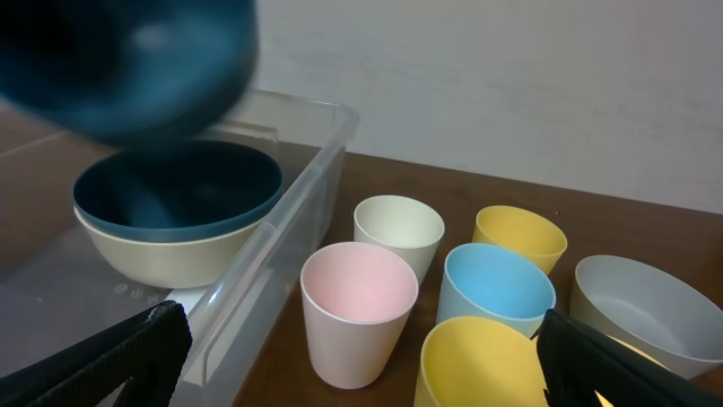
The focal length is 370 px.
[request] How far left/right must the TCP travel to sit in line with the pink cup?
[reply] 0.1 cm right.
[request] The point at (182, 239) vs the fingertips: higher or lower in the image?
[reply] Higher.
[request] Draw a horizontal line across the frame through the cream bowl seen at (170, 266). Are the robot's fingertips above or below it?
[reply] Below.
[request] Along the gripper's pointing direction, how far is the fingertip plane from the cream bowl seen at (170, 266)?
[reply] Approx. 15.6 cm.
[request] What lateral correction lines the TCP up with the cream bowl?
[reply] 14.2 cm left.
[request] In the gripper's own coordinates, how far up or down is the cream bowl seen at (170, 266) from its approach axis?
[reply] 8.6 cm down.
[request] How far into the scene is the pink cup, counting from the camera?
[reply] Approx. 28.6 cm.
